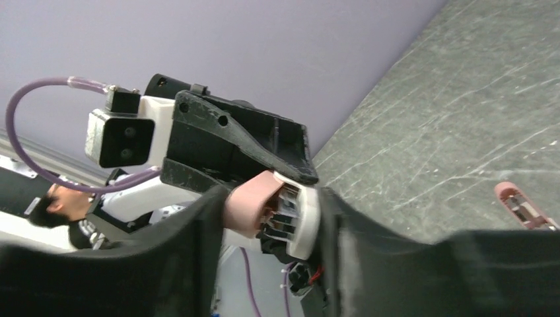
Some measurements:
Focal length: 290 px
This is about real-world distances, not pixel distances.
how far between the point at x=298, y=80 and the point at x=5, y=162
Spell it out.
Eighty-three centimetres.
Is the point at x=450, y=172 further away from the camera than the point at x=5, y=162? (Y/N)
N.
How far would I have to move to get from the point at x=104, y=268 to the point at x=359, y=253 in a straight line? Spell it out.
Five centimetres.
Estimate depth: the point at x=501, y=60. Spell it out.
Forty-six centimetres.
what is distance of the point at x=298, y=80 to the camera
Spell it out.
Sixty-nine centimetres.
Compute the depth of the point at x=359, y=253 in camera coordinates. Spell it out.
Six centimetres.
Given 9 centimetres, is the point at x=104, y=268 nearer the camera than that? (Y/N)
Y.
